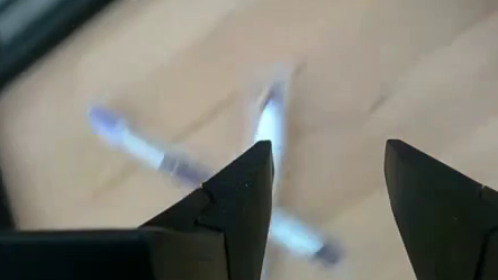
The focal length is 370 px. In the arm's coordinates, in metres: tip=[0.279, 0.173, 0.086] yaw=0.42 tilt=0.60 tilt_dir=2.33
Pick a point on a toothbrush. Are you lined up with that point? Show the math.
Toothbrush: at (293, 235)
Spot straight below the gripper: (350, 158)
Offset right in the picture ≈ -0.031 m
Offset up in the picture ≈ -0.040 m
Picture right, in the arm's axes = (cos(yaw), sin(yaw)) = (cos(0.42), sin(0.42)) = (0.913, 0.408)
Picture up, in the arm's axes = (-sin(yaw), cos(yaw)) = (-0.408, 0.913)
Move = offset right × picture right + offset up × picture up = -0.031 × (0.913, 0.408) + (-0.040) × (-0.408, 0.913) = (-0.012, -0.049) m
Target = tip + move = (0.279, 0.173) + (-0.012, -0.049) = (0.267, 0.124) m
Distance to move = √((-0.012)² + (-0.049)²) = 0.050 m
Lined up (within 0.02 m)? 0.050 ≥ 0.02, so no
